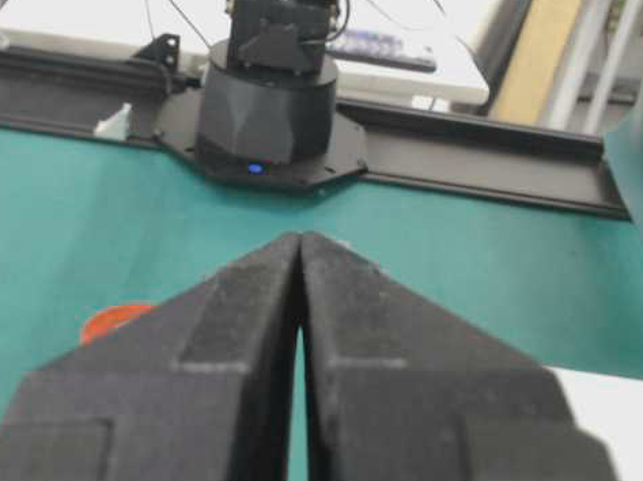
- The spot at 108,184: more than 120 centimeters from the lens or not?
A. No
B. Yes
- A
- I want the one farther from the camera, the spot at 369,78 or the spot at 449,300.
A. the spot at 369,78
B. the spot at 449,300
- A
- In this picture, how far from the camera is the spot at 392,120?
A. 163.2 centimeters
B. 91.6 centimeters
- B
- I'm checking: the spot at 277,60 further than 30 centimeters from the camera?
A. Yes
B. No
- A
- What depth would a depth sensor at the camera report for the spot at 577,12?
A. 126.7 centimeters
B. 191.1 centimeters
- B
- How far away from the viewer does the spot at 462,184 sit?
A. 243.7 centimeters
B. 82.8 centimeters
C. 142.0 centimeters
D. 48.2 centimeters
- B
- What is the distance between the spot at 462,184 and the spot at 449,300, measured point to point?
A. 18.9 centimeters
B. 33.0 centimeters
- A
